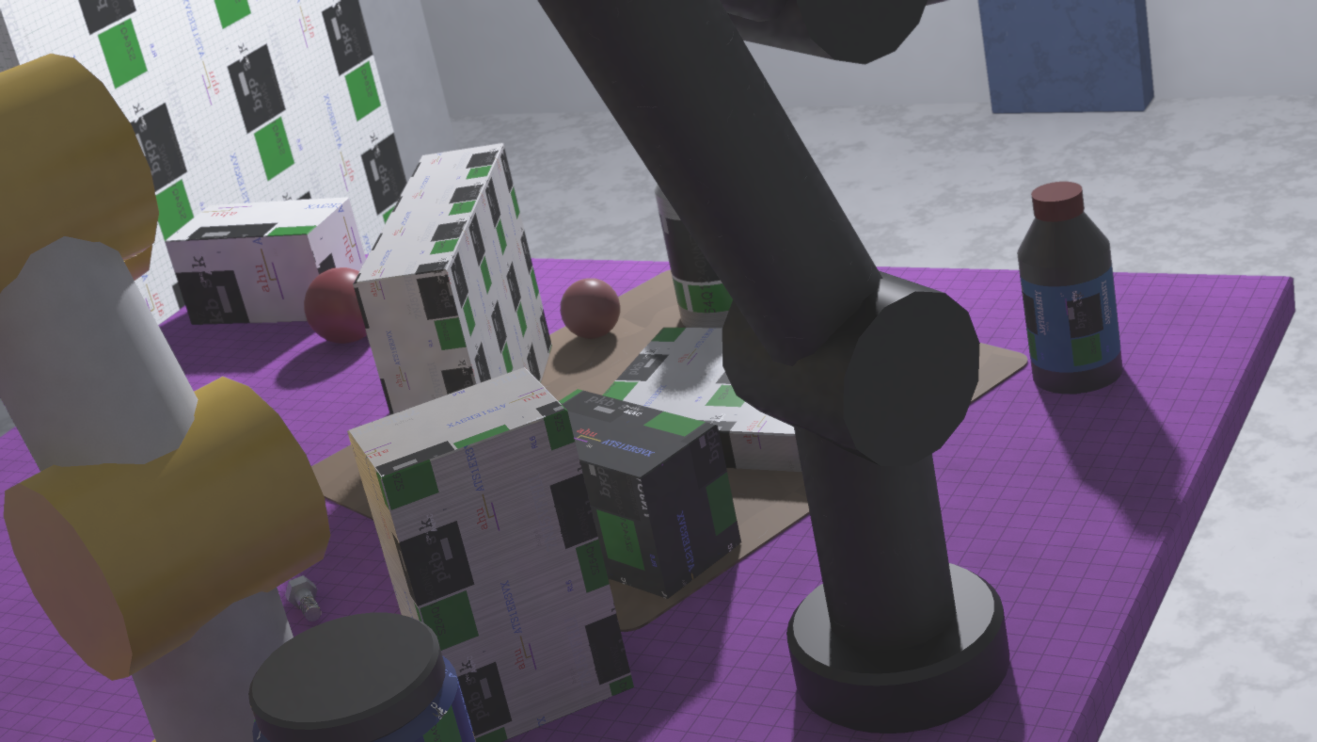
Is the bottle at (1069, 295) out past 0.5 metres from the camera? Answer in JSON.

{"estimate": true}

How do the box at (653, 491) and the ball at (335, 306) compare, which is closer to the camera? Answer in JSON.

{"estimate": "box"}

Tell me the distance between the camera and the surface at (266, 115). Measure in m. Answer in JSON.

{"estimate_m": 2.67}

